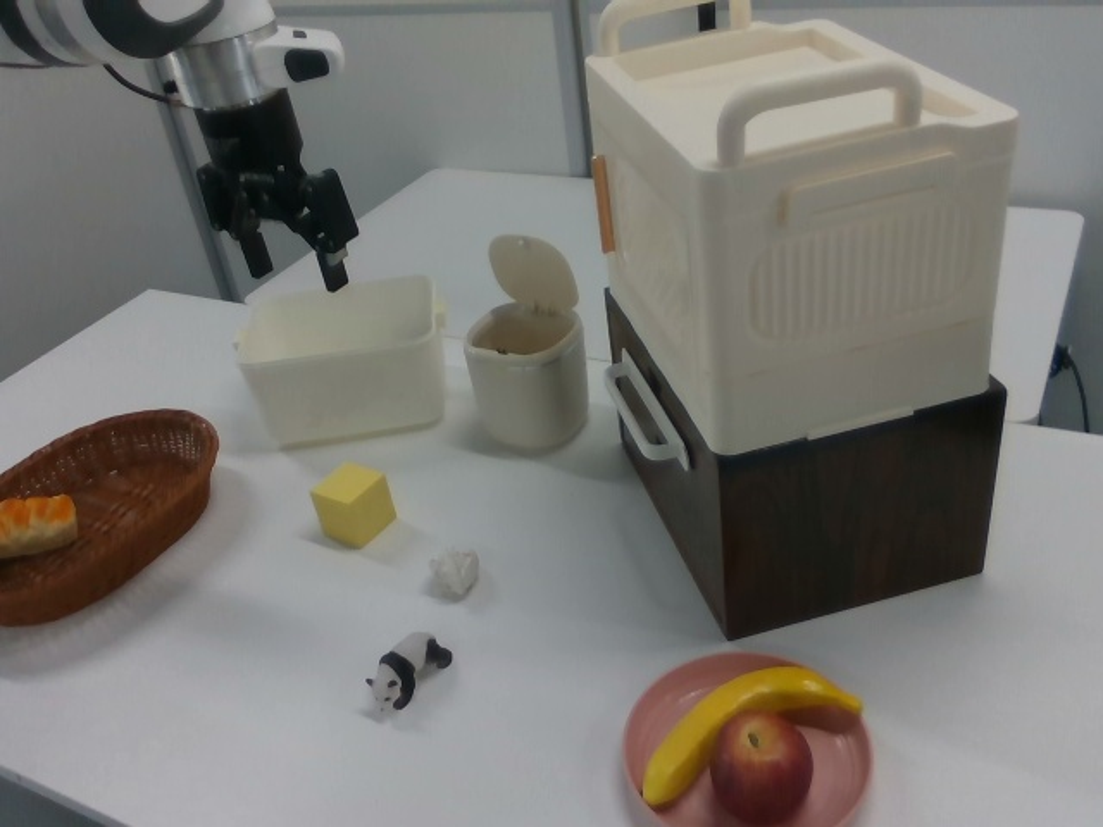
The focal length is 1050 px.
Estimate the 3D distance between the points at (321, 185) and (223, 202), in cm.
13.0
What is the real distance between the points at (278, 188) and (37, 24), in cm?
21.2
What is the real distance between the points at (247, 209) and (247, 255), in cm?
5.7
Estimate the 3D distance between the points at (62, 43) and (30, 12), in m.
0.026
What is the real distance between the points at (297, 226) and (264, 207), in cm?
4.1
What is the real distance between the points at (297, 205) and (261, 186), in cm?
3.4
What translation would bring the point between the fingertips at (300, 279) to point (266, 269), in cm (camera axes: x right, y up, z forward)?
-3.6, 1.2, 2.2
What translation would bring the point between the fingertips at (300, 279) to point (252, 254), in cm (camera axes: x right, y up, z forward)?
-4.4, 2.4, 0.5
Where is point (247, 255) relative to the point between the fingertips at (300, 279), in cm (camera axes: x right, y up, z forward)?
-4.8, 2.2, 0.3
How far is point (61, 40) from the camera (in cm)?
69.3
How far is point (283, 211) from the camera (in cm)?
85.2
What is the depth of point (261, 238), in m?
0.930
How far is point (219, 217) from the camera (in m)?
0.911
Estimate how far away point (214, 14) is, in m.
0.751
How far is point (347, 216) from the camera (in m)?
0.852
